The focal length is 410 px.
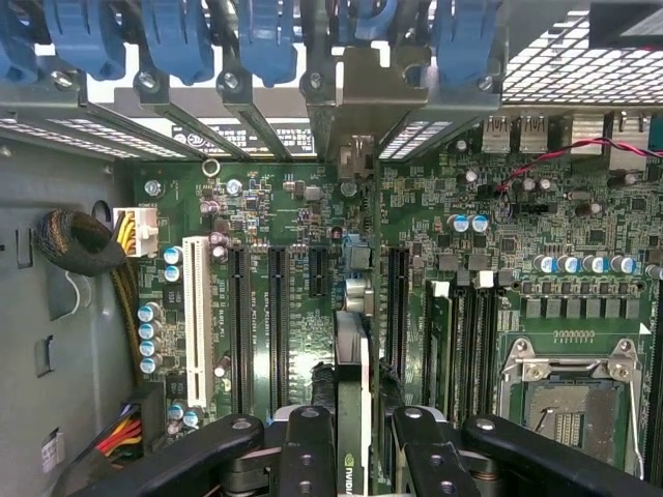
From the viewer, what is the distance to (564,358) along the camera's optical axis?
0.215m

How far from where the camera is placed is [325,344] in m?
0.215

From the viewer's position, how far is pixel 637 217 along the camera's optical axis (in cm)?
20.9

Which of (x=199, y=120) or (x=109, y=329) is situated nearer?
(x=199, y=120)

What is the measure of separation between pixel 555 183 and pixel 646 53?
100 mm

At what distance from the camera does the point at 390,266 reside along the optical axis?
210 millimetres

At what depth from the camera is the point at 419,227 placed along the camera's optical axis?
21.0 cm

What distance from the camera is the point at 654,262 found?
0.211 meters

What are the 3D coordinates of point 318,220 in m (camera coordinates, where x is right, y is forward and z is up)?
(-0.006, 0.209, 0.017)

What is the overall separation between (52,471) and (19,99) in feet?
0.469

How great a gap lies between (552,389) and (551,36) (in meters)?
0.182

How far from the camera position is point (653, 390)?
218 mm

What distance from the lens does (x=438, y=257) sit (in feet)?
0.687

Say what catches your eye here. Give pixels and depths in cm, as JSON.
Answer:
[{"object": "motherboard", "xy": [290, 207], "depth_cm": 20.9}, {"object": "gpu", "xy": [352, 357], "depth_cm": 13.2}]

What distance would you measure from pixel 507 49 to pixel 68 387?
0.200m

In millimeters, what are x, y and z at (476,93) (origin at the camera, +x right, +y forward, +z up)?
(35, 98, 39)

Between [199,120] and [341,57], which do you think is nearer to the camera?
[341,57]

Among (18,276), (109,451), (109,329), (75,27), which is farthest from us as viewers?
(109,329)
